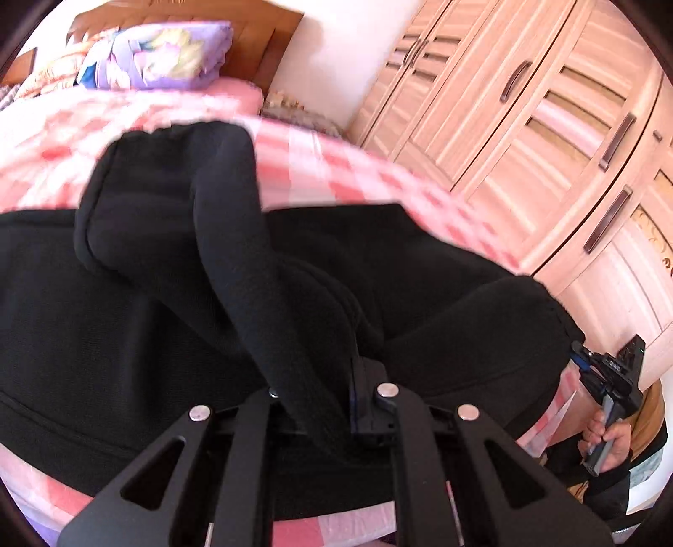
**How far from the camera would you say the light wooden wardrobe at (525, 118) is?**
~47.6 cm

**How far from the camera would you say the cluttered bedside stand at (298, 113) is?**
~132.7 cm

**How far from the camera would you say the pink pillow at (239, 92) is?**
~91.8 cm

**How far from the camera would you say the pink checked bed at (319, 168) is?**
~35.6 cm

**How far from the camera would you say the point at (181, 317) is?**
~13.4 cm

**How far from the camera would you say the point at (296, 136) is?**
~41.5 cm

